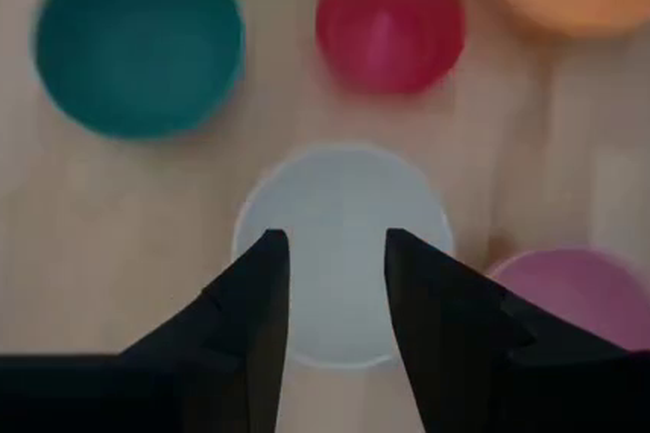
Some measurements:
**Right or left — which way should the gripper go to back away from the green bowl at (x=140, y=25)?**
right

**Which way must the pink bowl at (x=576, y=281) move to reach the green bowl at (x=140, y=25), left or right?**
left

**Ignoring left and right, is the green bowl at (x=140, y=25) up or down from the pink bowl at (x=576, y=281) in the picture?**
up

